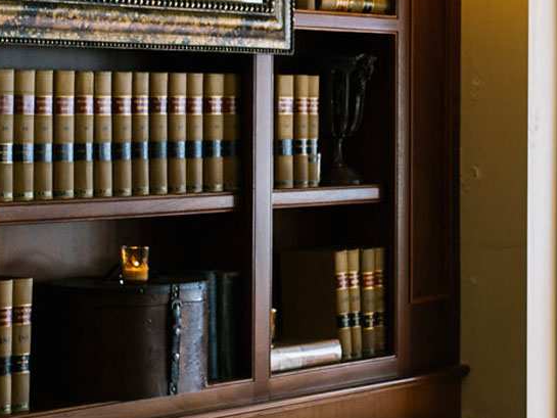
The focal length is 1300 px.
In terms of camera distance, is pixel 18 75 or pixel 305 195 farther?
pixel 305 195

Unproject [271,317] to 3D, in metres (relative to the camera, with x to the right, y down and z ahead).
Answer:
(-0.02, 0.26, 3.17)

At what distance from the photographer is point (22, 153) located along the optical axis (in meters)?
2.74

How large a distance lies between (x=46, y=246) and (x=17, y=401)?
0.40 metres

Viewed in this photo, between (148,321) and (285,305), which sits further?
(285,305)

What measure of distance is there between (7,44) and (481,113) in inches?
55.1

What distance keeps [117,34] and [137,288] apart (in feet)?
1.81

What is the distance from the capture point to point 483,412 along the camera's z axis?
3577mm

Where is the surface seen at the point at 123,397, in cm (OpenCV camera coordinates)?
(-34, 41, 285)

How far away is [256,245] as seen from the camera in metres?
3.12

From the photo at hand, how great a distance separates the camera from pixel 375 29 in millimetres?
3362

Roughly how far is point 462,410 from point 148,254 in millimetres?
1056

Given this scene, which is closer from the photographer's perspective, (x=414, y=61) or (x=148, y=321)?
(x=148, y=321)

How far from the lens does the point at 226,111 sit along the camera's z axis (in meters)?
3.10

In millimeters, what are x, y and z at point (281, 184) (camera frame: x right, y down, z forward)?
(8, -61, 3237)

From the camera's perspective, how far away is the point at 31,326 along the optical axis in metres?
2.86

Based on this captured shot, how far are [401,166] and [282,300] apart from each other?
0.48m

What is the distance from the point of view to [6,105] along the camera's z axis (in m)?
2.71

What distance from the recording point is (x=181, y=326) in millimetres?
2893

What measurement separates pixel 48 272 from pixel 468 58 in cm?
132

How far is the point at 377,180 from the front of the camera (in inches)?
138
